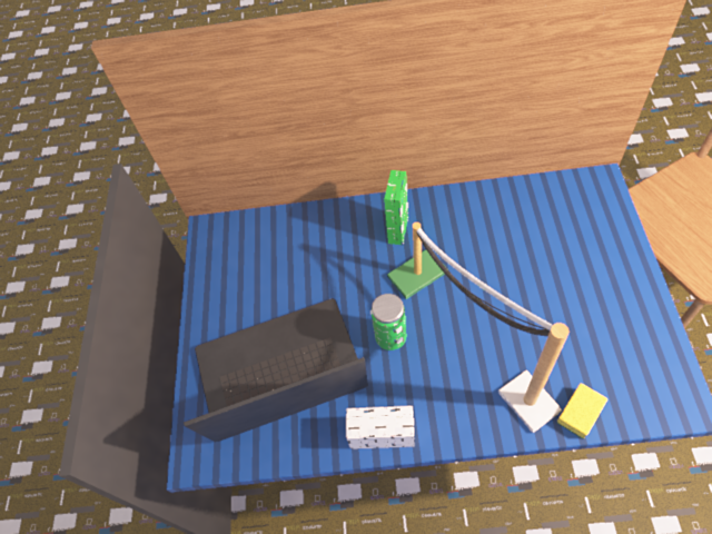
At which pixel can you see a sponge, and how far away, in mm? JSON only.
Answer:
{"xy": [582, 411], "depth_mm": 1227}

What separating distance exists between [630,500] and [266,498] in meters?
1.166

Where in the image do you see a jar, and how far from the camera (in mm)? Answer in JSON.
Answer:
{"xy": [388, 322], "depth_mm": 1251}

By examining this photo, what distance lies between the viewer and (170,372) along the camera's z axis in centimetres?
161.9

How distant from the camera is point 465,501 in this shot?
196.3 centimetres

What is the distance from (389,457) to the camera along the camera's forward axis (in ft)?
4.096

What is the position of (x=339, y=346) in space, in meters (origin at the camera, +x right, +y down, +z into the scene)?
(-0.036, 0.180, 1.376)

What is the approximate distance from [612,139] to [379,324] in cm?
77.3

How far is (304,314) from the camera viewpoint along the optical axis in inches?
56.21

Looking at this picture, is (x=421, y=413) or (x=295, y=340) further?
(x=295, y=340)

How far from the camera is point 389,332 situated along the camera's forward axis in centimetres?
128.5

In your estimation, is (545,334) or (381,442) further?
(381,442)

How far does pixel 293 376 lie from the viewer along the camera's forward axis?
1348mm

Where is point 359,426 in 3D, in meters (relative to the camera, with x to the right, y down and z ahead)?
(0.008, 0.317, 1.209)

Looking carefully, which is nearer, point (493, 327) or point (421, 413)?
point (421, 413)

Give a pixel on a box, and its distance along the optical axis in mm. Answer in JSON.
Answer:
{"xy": [381, 427], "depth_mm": 1204}

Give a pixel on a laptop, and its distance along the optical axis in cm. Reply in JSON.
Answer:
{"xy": [275, 366], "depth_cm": 136.5}

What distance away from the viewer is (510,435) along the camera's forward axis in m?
1.248

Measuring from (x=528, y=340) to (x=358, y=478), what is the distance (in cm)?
94.7

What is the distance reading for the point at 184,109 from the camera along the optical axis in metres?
1.324

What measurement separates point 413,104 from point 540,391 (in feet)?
2.204
